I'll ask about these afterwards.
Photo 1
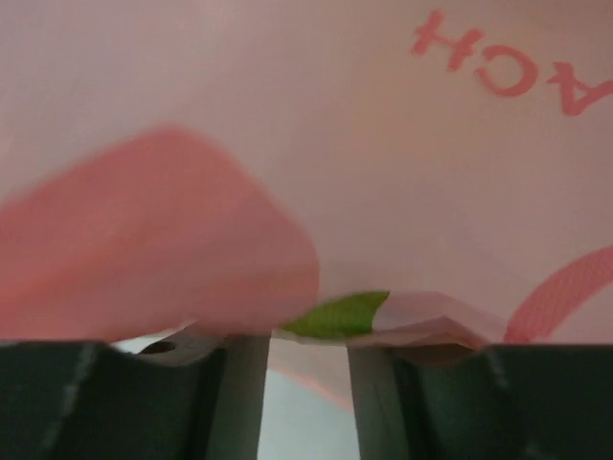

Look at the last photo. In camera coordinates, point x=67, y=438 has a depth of 0.031 m.
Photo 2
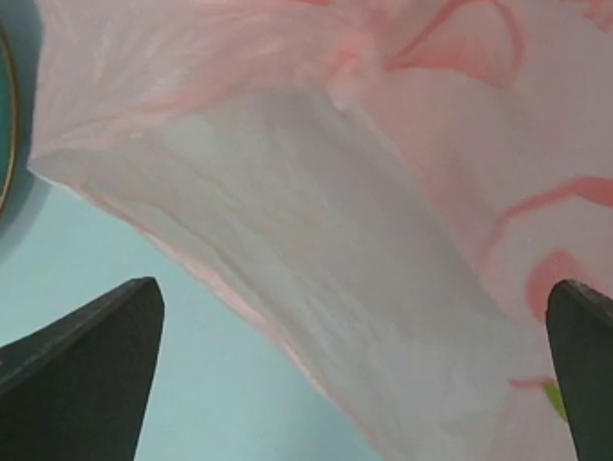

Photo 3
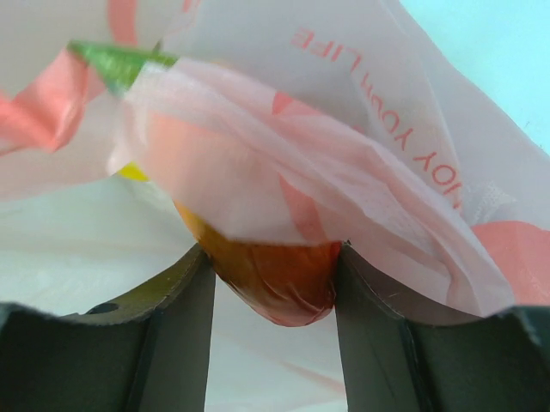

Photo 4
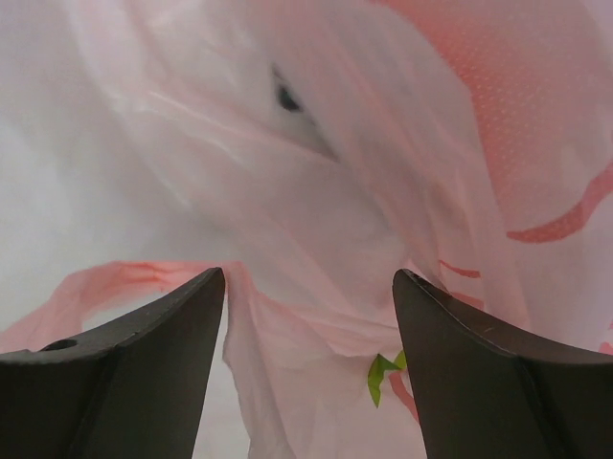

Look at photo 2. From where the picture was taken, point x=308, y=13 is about 0.203 m away.
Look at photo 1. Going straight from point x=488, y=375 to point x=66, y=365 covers 0.040 m.
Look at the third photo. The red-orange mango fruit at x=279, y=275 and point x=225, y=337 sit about 0.151 m from each other.
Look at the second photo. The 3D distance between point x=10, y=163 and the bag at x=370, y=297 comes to 0.212 m.
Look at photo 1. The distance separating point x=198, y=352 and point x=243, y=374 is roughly 0.022 m.
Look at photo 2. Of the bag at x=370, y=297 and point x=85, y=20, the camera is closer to point x=85, y=20.
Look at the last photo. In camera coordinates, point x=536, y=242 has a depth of 0.210 m.
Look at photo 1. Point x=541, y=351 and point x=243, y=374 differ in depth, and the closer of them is point x=541, y=351.
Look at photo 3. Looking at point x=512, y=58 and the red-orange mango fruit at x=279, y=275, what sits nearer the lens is the red-orange mango fruit at x=279, y=275.
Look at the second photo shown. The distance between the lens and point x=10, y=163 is 0.387 m.
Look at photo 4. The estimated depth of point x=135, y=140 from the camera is 0.224 m.
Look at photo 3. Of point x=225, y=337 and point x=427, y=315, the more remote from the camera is point x=225, y=337.
